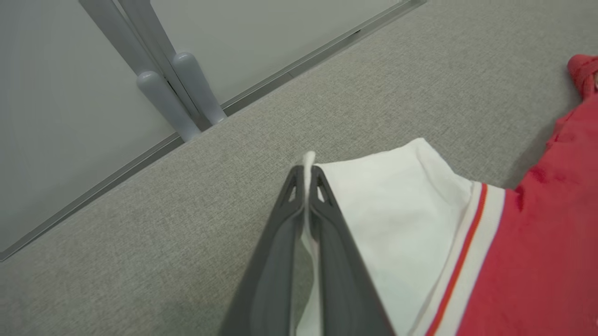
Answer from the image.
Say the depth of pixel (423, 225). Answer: Roughly 5.5 inches
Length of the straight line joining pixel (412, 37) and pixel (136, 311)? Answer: Roughly 13.1 inches
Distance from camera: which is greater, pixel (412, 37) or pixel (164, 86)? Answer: Pixel (164, 86)
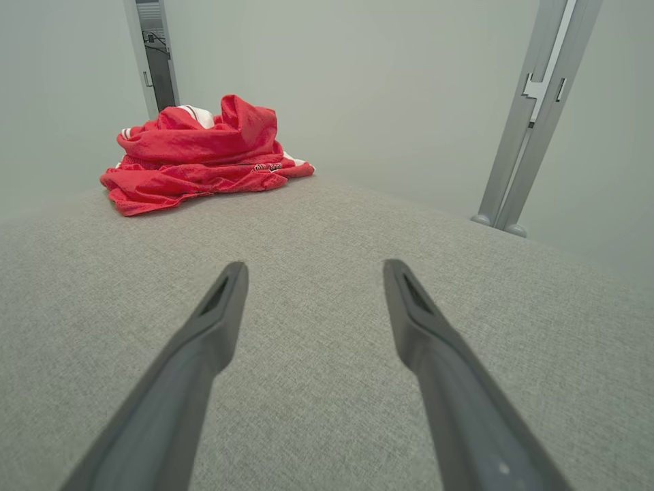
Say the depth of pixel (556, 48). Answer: Roughly 21.4 inches
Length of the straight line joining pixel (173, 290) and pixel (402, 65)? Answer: Roughly 25.0 inches
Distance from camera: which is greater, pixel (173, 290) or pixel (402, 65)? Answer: Pixel (402, 65)
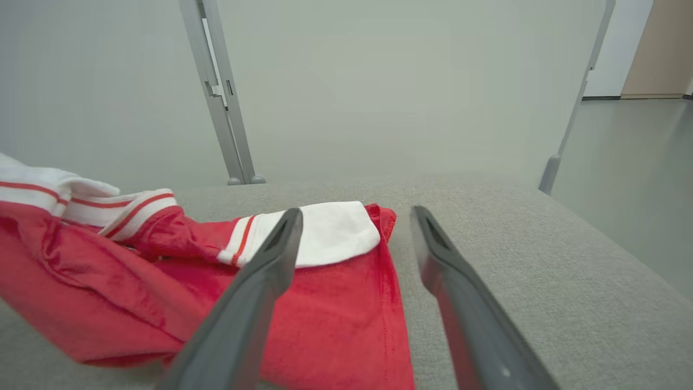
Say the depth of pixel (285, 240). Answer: Roughly 3.6 inches
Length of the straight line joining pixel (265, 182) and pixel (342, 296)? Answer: Roughly 24.6 inches
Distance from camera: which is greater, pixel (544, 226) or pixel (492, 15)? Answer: Pixel (492, 15)
